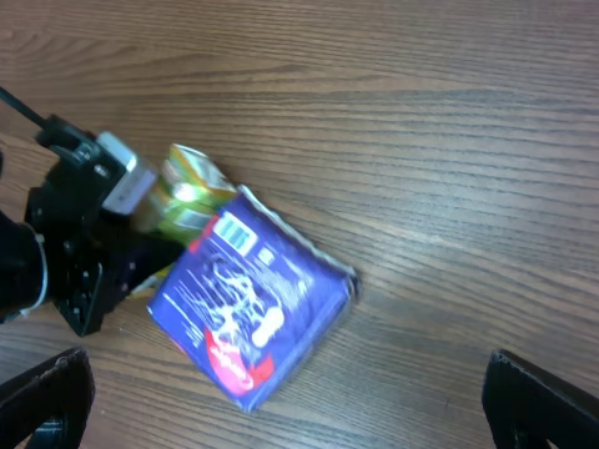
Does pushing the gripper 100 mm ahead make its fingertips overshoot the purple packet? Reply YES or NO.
NO
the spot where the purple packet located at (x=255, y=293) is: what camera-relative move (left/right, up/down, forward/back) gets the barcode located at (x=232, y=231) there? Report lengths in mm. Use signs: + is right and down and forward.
[18, 45, -14]
